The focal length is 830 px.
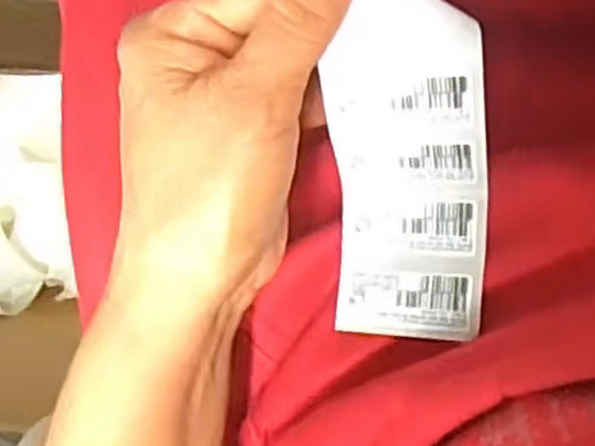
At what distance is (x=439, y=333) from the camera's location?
28.1 cm

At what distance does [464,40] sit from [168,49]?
8.9 cm

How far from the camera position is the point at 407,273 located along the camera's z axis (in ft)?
0.95

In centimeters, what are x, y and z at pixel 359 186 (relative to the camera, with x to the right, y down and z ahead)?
(2.3, -1.3, 29.2)

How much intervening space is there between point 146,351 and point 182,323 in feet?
0.04

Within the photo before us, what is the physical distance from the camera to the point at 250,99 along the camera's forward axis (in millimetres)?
236

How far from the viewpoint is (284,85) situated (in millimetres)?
238

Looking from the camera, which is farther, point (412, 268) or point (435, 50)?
point (412, 268)

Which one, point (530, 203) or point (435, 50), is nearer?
point (435, 50)

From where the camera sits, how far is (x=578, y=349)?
230mm

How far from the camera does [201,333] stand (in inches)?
10.39

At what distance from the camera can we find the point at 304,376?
308 mm

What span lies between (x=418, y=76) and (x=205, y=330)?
0.10m

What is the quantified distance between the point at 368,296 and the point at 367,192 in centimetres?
3.6

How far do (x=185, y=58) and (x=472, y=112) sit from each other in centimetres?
9.1

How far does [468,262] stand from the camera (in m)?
0.28

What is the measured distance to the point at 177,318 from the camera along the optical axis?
0.26 m

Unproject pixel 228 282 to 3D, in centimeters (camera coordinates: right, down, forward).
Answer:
(-1.9, 1.7, 25.2)

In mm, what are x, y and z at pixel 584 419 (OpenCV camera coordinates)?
(80, 54, 227)
